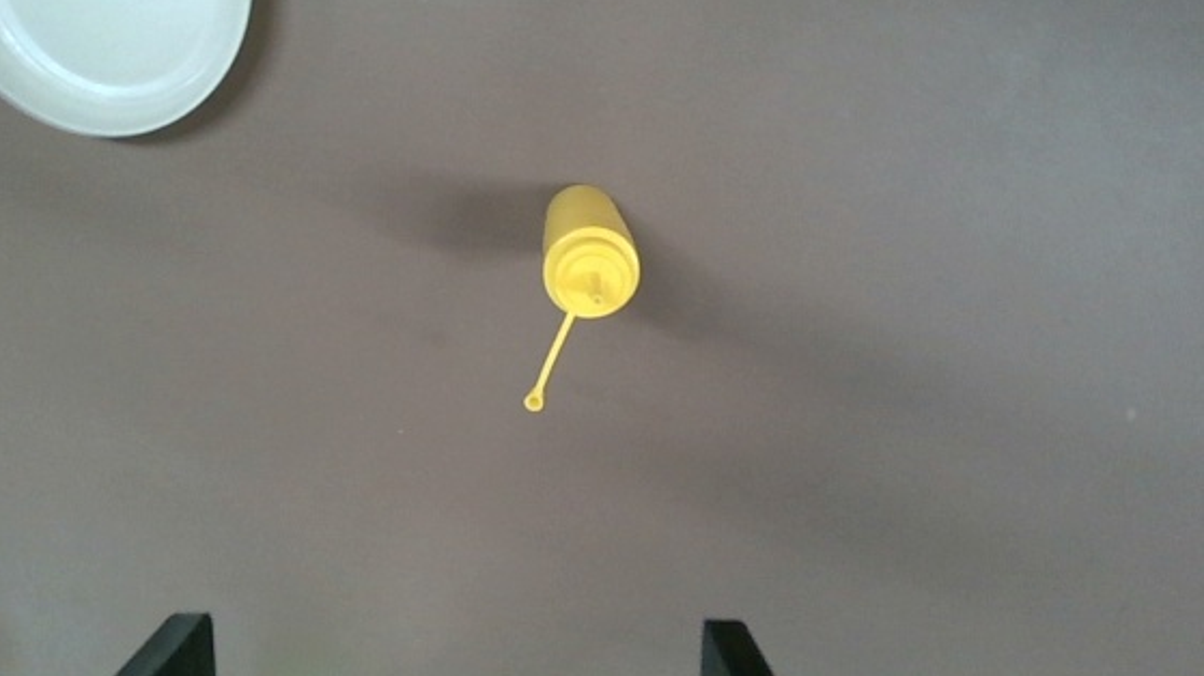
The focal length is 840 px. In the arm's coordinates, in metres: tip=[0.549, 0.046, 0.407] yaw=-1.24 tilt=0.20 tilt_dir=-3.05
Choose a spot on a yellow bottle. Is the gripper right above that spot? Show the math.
Yellow bottle: pixel (589, 246)
Spot straight below the gripper: (527, 235)
Offset right in the picture ≈ 0.036 m
Offset up in the picture ≈ 0.024 m
Picture right, in the arm's axes = (cos(yaw), sin(yaw)) = (cos(-1.24), sin(-1.24)) = (0.325, -0.946)
Picture up, in the arm's axes = (-sin(yaw), cos(yaw)) = (0.946, 0.325)
Move = offset right × picture right + offset up × picture up = 0.036 × (0.325, -0.946) + 0.024 × (0.946, 0.325) = (0.034, -0.026) m
New position = tip + move = (0.549, 0.046) + (0.034, -0.026) = (0.583, 0.020) m
Length of the move = √(0.034² + (-0.026)²) = 0.043 m
Lined up (within 0.02 m)? 0.043 ≥ 0.02, so no
